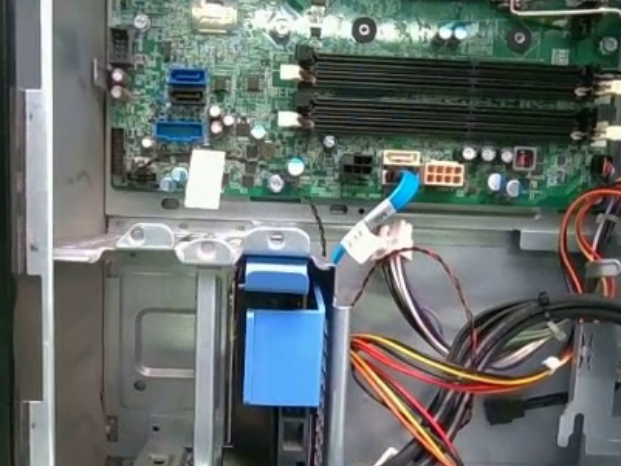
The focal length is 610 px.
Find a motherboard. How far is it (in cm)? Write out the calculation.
Pixel: (336, 44)
Edge pixels: (109, 54), (617, 54)
Apparent span = 617 - 109 = 508 px
True span ≈ 24.1 cm
Distance = focal length · true span / apparent span = 610 · 24.1 / 508 = 28.9 cm
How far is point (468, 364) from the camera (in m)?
0.266
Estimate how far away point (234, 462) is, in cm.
17.0
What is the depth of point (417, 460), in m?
0.257
